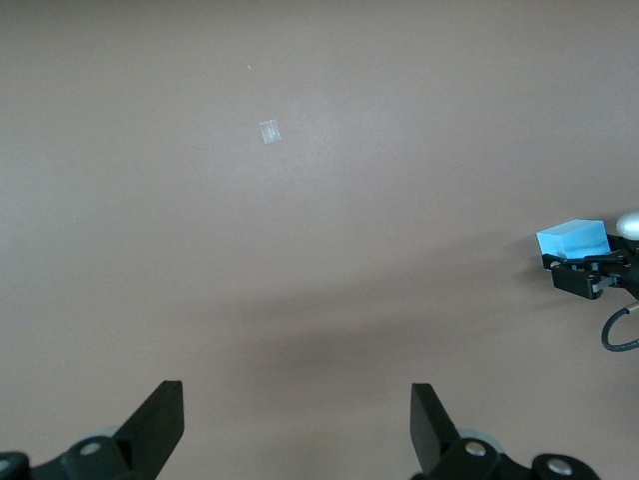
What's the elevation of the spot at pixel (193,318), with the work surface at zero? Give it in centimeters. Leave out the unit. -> 0.0
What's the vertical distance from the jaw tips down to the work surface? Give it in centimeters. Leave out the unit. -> 40.7
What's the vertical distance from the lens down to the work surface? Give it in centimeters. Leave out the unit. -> 56.1
